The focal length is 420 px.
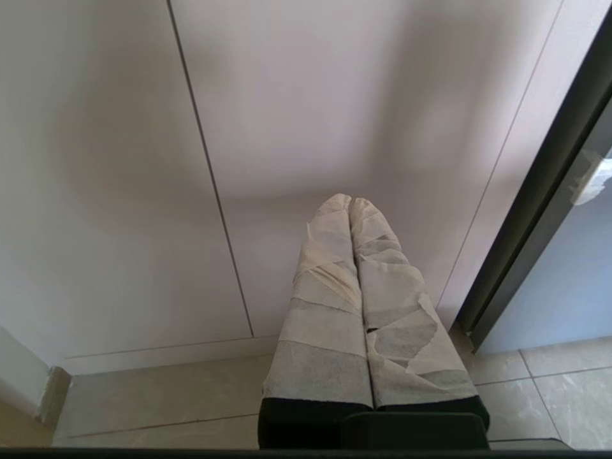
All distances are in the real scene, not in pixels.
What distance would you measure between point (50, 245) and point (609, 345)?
1.371 metres

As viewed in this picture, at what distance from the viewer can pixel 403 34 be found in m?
0.495

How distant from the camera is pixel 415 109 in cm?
58.0

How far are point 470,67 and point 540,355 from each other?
90.6cm

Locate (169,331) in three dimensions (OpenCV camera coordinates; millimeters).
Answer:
(-311, 232, 958)

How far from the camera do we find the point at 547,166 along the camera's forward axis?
707 mm

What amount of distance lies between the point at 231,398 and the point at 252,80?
32.39 inches

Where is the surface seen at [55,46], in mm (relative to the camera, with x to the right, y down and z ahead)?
(-270, -197, 455)

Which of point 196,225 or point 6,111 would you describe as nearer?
point 6,111

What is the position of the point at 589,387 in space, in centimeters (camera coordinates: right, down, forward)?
(73.6, 41.2, 106.5)

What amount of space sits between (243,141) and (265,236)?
210 millimetres

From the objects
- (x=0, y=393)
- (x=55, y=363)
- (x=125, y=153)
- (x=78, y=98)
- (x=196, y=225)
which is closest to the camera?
(x=78, y=98)

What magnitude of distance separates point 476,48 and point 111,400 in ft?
3.578

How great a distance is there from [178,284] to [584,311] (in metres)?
0.923

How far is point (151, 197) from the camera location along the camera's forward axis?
638mm

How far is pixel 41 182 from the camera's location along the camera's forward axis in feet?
1.933

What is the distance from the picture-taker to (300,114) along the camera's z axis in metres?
0.561

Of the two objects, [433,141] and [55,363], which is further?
[55,363]

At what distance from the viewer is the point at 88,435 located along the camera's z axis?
3.262 feet

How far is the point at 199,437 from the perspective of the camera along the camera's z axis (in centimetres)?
99.4

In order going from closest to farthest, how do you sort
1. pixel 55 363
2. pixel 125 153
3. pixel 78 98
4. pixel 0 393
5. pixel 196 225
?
pixel 78 98
pixel 125 153
pixel 196 225
pixel 0 393
pixel 55 363

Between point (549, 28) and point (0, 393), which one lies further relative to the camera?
point (0, 393)

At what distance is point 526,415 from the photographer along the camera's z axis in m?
1.024
